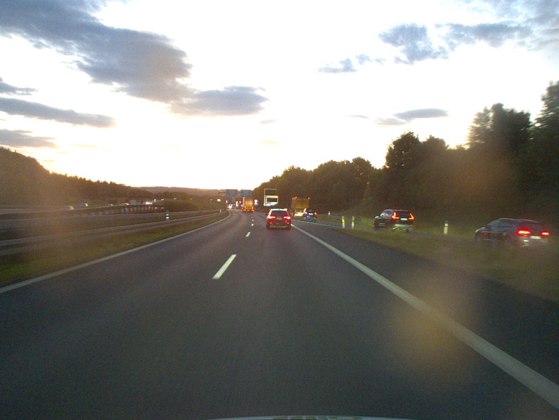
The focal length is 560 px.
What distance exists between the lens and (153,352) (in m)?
6.02

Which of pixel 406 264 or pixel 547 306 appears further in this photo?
pixel 406 264

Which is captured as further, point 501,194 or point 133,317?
point 501,194

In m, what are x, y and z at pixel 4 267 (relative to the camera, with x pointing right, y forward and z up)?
(-5.96, 12.29, -1.19)

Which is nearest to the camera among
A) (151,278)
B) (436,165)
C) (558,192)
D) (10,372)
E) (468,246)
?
(10,372)

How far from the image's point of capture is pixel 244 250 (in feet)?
67.8

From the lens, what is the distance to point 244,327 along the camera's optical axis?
7.37m

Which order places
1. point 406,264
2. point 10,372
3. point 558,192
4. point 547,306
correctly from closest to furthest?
point 10,372, point 547,306, point 406,264, point 558,192

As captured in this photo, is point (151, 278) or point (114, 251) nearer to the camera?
point (151, 278)

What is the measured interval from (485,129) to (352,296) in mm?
43440

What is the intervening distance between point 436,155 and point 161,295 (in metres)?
55.8

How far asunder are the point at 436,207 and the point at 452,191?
4118 millimetres

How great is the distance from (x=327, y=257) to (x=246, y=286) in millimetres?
7058

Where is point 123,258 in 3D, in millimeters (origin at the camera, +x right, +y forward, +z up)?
(-4601, 16722, -1352)

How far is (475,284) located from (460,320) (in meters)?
4.17

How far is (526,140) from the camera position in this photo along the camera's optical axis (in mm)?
48266

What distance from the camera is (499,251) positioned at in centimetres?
1669

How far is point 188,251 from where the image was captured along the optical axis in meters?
19.5

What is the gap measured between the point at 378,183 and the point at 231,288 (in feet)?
212

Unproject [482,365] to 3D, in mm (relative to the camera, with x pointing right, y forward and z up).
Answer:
(2025, 5614, -1474)

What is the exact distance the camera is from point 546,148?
3948 centimetres

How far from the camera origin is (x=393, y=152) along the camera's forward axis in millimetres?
71080

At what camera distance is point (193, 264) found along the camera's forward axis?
50.4ft
